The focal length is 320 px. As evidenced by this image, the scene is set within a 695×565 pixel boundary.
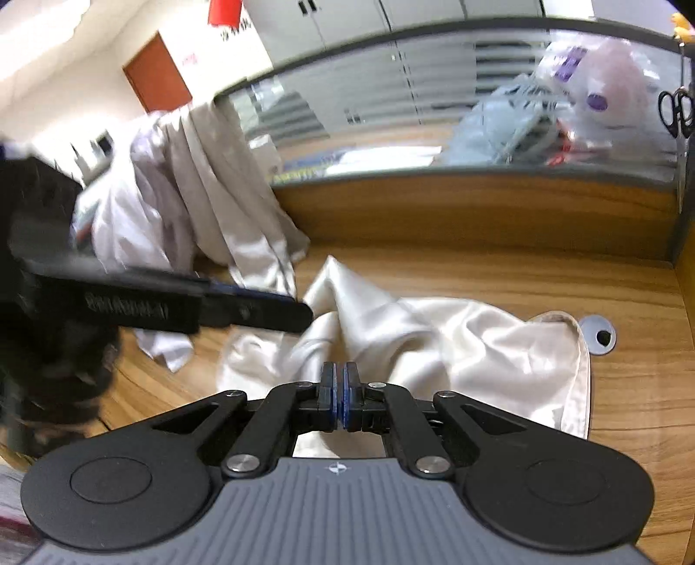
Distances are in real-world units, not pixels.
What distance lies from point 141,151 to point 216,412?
0.560 m

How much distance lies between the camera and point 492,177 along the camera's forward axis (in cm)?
33.4

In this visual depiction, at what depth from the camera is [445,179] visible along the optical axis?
0.367 m

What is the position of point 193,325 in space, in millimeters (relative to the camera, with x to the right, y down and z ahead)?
(-62, 16, 130)

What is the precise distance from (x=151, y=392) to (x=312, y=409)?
0.487 meters

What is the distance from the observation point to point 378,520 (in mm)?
37

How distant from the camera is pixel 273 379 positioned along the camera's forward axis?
14.47 inches

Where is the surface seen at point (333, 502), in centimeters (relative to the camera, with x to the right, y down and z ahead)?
(0.0, 3.2, 4.1)

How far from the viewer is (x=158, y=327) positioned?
120 mm

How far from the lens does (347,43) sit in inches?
10.92

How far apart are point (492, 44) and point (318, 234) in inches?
15.72

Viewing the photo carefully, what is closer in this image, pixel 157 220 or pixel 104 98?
pixel 157 220

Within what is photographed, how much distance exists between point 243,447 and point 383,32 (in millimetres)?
361

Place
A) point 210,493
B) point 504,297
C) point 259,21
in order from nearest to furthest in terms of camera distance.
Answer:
1. point 210,493
2. point 504,297
3. point 259,21

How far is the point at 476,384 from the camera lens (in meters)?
0.261

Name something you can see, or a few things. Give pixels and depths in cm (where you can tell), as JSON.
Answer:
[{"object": "grey cable grommet", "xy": [602, 335]}, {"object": "garment", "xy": [478, 348], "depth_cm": 28.0}]

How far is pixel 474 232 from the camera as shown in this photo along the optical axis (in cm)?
40.4

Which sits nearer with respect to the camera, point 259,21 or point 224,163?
point 224,163
